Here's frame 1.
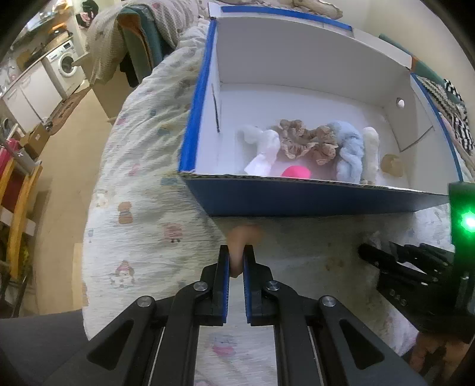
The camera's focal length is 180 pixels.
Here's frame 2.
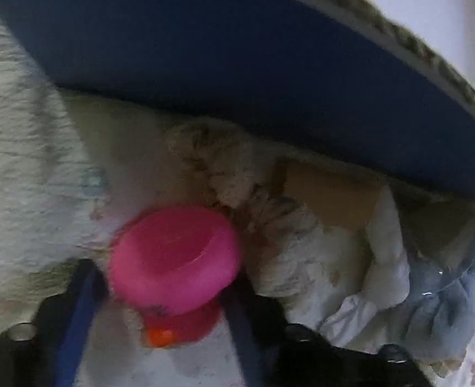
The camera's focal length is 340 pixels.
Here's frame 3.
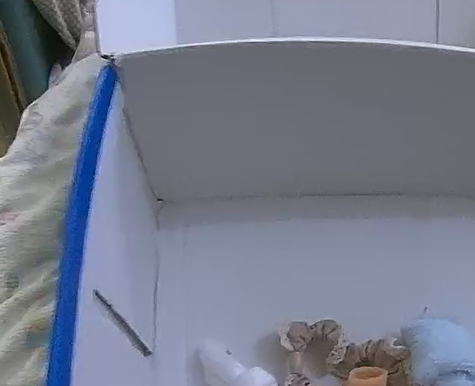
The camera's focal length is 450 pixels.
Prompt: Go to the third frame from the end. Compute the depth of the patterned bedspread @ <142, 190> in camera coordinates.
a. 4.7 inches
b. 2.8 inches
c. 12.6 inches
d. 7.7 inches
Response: d.

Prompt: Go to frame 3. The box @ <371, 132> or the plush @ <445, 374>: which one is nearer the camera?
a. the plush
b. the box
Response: a.

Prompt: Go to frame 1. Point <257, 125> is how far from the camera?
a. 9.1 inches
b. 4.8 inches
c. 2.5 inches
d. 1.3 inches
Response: a.

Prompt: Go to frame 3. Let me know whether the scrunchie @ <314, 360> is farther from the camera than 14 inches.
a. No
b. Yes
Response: a.

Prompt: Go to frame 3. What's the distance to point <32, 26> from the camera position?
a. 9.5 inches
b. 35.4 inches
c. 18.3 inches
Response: c.

